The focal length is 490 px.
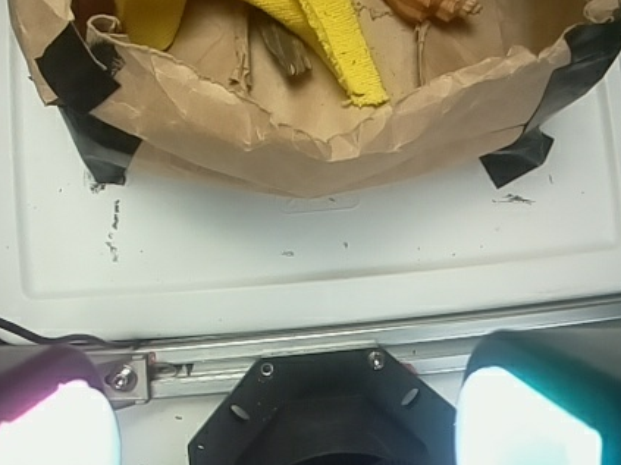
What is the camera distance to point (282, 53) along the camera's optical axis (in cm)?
26.7

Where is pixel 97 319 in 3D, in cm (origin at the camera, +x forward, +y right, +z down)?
(27.4, -12.4, 5.1)

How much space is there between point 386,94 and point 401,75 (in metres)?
0.016

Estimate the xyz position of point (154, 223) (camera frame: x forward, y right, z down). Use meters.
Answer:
(0.277, -0.091, -0.005)

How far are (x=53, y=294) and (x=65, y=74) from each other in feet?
0.512

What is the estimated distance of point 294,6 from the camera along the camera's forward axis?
24.9cm

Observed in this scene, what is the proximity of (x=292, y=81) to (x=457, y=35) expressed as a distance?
0.102 metres

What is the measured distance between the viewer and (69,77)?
0.541 feet

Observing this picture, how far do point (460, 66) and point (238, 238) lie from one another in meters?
0.166

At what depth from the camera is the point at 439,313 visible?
29.1 cm

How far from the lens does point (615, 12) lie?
0.178 meters

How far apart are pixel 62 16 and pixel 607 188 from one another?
30.9cm

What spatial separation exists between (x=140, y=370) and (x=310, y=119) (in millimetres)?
176

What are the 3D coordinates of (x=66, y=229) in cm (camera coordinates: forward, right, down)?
(27.3, -14.3, -0.1)

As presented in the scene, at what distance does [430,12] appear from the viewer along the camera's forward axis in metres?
0.276

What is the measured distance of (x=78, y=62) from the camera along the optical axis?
160mm

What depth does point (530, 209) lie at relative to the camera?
0.297 metres

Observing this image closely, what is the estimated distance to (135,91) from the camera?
168mm
